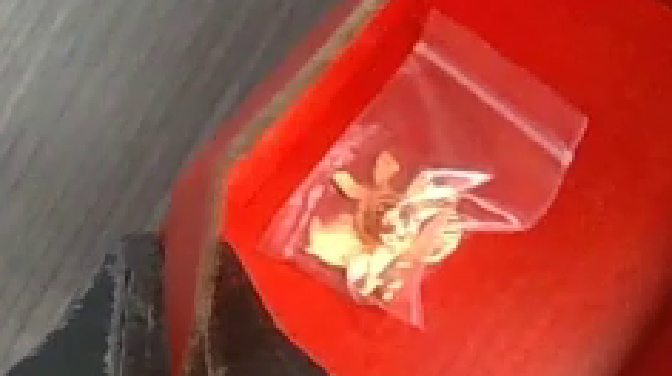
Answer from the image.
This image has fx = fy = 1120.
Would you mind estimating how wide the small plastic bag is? 3.4 centimetres
